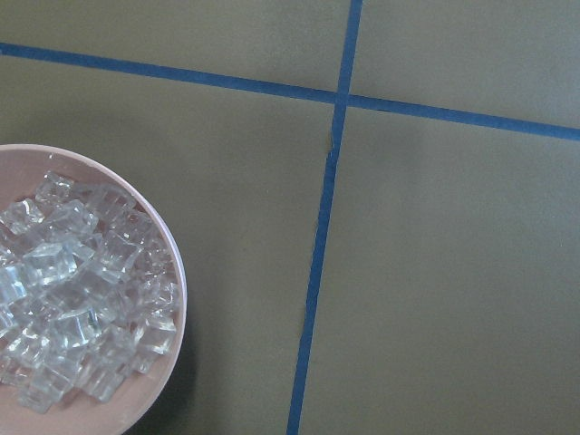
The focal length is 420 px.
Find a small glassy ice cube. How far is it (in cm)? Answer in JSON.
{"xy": [23, 215], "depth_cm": 30.0}
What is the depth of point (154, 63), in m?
0.354
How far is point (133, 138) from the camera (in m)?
0.355
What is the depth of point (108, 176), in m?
0.259
